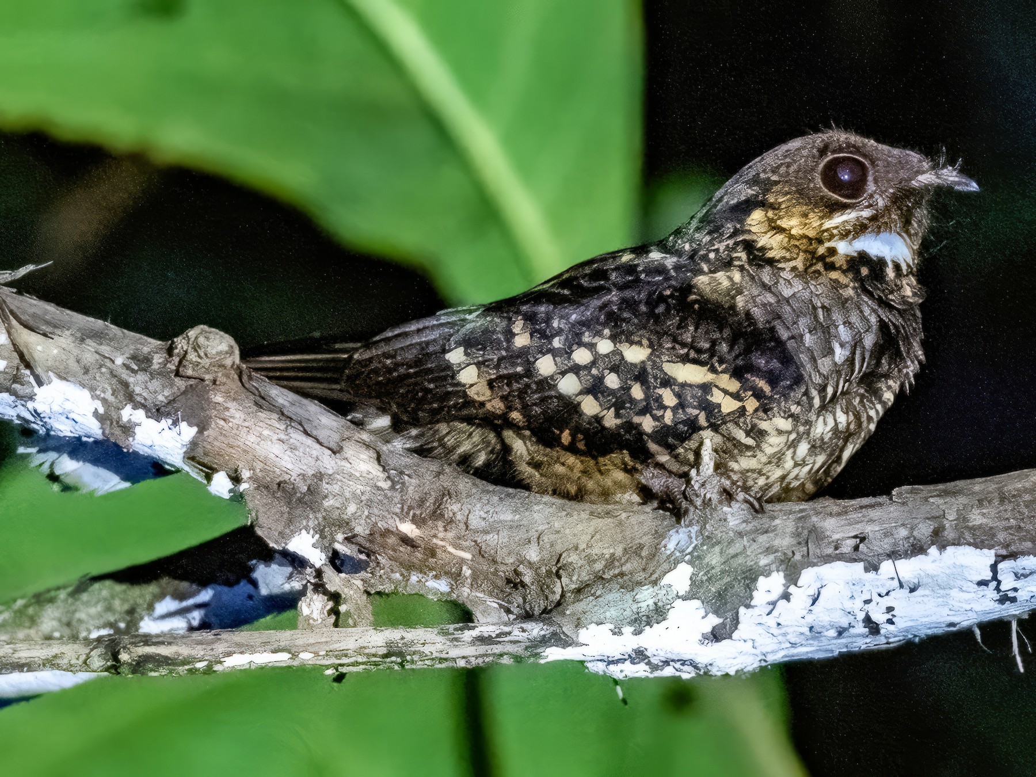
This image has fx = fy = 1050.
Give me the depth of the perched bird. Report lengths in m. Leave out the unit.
0.285
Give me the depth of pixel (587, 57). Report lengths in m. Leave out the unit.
0.318
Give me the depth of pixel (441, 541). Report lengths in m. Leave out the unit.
0.268
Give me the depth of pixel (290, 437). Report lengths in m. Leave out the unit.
0.261
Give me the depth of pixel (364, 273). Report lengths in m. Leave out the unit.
0.315
